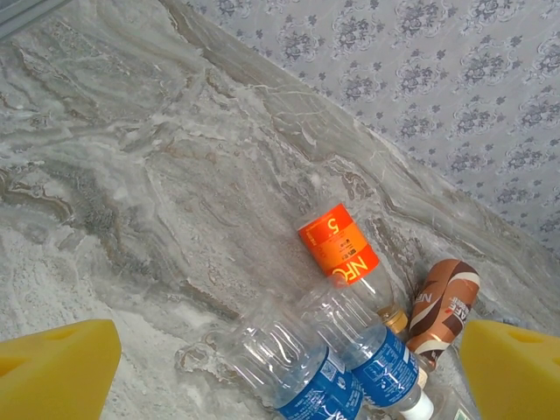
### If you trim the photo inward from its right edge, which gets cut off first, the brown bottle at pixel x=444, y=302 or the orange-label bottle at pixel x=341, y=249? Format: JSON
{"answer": "the brown bottle"}

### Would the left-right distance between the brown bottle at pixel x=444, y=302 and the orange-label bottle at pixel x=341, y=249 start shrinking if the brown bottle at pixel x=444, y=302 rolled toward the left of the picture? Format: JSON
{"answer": "yes"}

